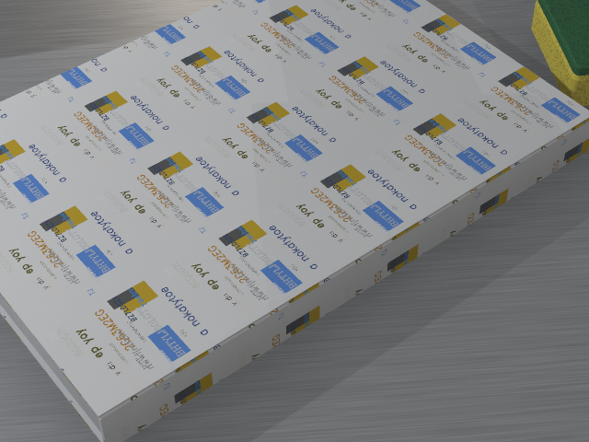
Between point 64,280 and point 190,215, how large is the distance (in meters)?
0.057

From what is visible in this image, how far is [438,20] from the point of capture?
54.9cm

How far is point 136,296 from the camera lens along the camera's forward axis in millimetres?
434

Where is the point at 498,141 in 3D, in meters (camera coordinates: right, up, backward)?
(0.086, 0.034, -0.490)

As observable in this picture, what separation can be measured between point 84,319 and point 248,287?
62 millimetres

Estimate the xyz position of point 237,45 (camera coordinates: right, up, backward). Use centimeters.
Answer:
(-2.6, 8.1, -53.8)

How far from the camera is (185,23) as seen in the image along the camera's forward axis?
550 millimetres

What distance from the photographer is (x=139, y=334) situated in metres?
0.421

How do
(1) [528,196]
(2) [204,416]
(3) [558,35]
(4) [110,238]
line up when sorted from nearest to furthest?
1. (2) [204,416]
2. (4) [110,238]
3. (1) [528,196]
4. (3) [558,35]

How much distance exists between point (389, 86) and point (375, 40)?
3.4 centimetres

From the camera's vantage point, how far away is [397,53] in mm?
532

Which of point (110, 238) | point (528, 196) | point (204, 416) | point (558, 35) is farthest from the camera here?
point (558, 35)

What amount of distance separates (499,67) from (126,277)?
0.199 meters

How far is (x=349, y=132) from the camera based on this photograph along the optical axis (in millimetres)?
495

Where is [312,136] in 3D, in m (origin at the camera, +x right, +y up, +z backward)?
(0.008, 0.036, -0.494)

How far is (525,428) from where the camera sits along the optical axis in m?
0.415

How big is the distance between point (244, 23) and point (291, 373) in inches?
7.53

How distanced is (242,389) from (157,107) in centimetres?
14.3

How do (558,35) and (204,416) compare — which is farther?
(558,35)

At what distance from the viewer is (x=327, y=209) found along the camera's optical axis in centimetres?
46.4

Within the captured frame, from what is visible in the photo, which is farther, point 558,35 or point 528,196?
point 558,35

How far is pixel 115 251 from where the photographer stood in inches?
17.69
